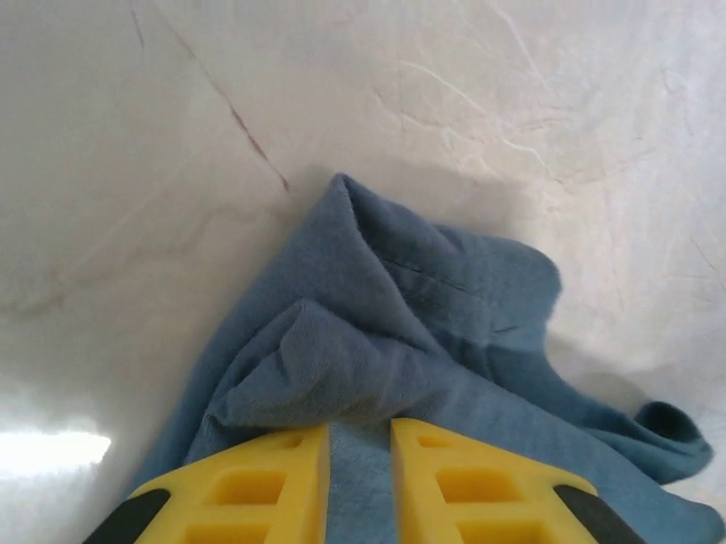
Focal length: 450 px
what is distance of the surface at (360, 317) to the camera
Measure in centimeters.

8.8

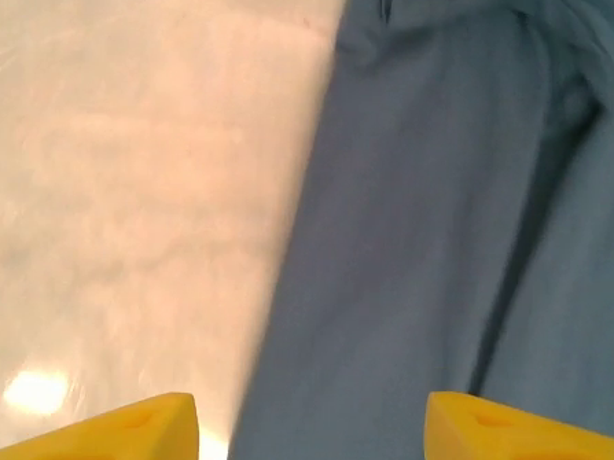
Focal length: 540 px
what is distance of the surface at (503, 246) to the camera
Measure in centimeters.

21.6

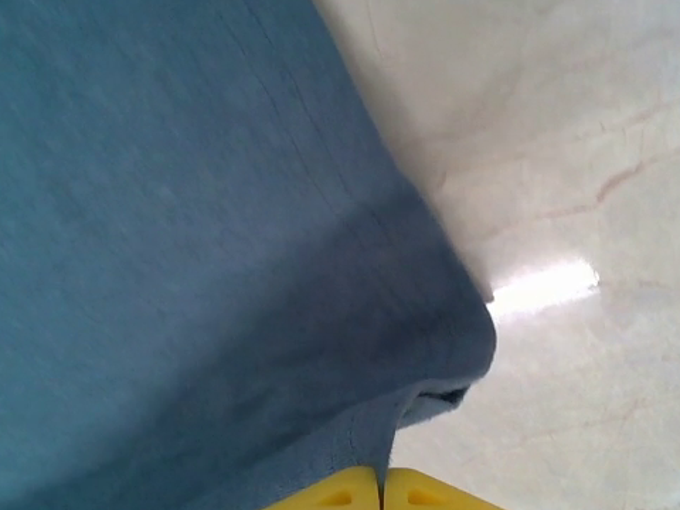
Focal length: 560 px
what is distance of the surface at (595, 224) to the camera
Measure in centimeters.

12.4

